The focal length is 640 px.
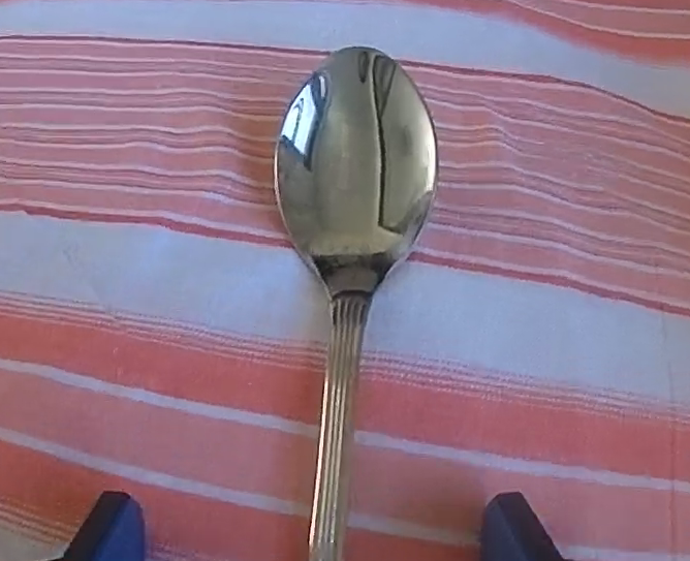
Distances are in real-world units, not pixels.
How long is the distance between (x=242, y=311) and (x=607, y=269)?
0.093m

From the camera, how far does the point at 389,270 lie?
0.147m

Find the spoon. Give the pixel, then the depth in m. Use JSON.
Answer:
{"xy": [347, 279], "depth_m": 0.143}

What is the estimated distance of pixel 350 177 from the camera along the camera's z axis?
14.8 cm

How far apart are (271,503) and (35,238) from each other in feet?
0.314

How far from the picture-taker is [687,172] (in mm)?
176

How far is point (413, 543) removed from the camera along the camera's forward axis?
0.380 ft

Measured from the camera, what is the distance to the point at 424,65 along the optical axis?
7.79 inches

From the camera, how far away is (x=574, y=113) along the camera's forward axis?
188 mm

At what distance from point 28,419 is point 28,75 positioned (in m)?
0.133

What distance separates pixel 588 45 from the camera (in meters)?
0.209

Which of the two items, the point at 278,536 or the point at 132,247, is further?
the point at 132,247

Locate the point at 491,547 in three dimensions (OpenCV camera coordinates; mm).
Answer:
(27, 48, 107)

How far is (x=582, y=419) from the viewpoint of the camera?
13.1cm

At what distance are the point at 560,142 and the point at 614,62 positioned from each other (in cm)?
5.5

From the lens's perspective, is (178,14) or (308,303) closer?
(308,303)

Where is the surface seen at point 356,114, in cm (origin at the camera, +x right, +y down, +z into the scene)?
(0.3, -4.1, 15.2)
